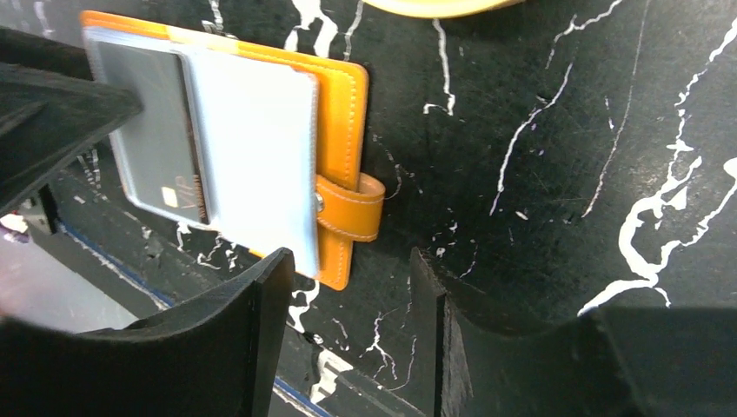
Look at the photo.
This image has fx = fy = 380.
How far past the fingertips, in the pointing direction, is the card holder seen at [344, 200] in centimeters?
1.5 centimetres.
